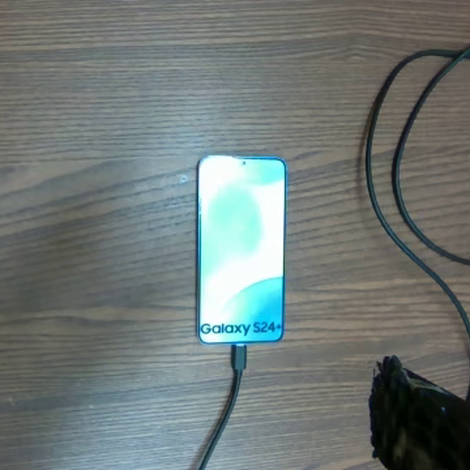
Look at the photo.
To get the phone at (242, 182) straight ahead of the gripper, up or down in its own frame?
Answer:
down
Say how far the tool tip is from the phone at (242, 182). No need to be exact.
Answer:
0.28 m
